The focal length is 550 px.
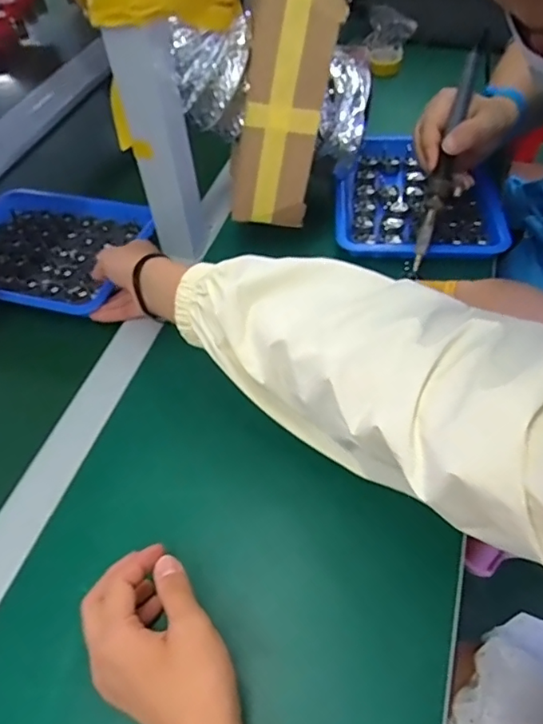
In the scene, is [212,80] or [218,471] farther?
[212,80]

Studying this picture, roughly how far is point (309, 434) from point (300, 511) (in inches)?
2.36

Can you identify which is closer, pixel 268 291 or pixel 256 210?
pixel 268 291

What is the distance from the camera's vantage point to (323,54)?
450 millimetres

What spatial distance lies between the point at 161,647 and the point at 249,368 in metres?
0.174

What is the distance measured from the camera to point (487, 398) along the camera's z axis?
0.260 meters

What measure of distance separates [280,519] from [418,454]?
0.152 metres

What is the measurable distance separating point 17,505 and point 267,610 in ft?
0.668

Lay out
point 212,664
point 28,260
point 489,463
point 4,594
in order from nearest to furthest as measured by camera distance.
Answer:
point 489,463, point 212,664, point 4,594, point 28,260

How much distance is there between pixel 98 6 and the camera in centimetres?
40.0

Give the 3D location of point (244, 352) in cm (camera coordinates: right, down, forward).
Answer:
(-1.8, -0.7, 37.3)

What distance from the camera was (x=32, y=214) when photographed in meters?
0.661

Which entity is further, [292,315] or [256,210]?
[256,210]

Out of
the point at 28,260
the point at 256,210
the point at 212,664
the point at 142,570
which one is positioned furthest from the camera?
the point at 28,260

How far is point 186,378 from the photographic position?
450mm

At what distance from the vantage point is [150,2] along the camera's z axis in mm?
394

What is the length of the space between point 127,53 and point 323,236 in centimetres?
24.4

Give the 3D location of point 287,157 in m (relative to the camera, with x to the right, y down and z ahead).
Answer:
(0.014, -0.187, 0.501)

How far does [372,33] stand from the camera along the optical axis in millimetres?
868

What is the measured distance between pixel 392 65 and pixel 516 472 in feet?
2.499

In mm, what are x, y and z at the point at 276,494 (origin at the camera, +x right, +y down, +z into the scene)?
(4, 97, 402)

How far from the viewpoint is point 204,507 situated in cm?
40.8

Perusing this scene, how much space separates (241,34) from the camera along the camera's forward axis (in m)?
0.490
